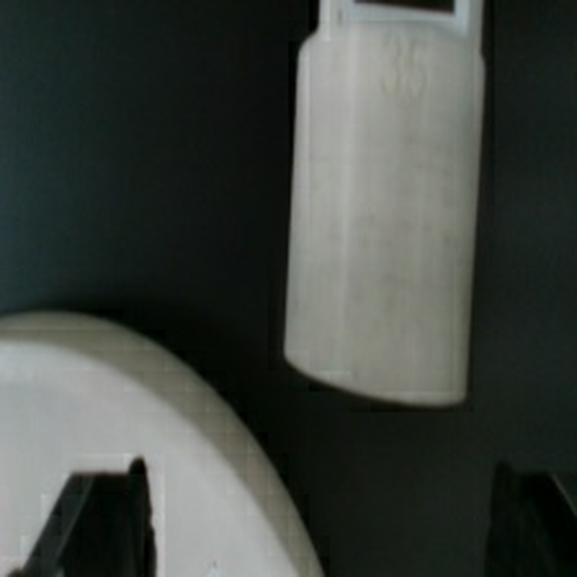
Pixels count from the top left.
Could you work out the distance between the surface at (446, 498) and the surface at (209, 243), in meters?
0.088 meters

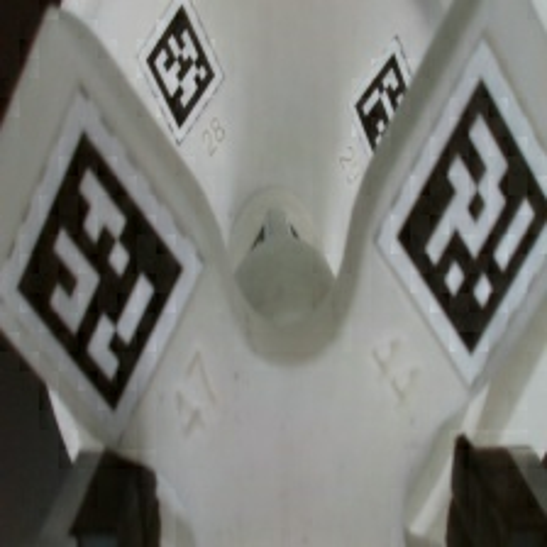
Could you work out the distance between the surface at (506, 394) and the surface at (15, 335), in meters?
0.185 meters

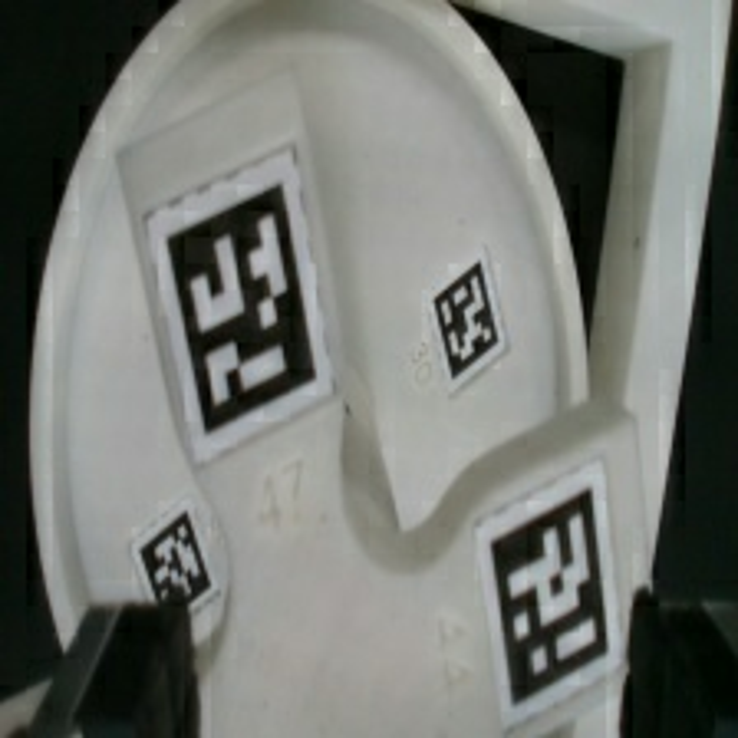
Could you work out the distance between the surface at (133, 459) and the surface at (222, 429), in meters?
0.124 meters

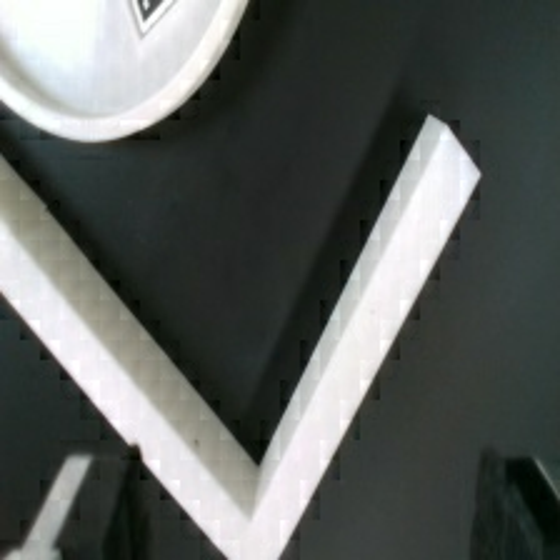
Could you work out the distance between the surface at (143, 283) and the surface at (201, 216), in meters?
0.042 meters

